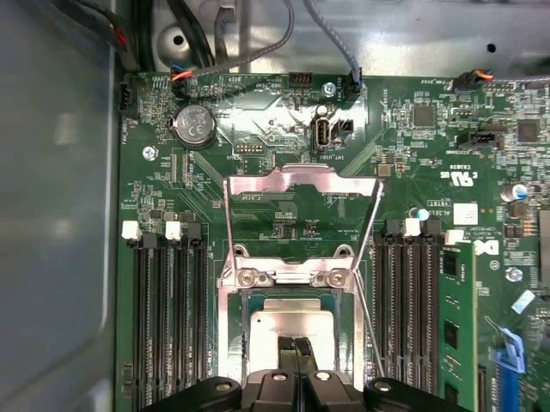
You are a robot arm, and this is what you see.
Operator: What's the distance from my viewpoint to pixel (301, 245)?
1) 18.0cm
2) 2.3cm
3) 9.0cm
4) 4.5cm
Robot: 1)
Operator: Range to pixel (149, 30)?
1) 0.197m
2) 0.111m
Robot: 1)
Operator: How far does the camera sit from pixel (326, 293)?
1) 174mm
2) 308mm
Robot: 1)
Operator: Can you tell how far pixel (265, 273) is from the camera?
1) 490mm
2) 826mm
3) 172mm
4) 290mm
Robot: 3)
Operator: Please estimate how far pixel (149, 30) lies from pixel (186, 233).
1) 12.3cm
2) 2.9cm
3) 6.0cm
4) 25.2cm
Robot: 1)
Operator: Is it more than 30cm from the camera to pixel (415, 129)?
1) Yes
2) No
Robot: 2)
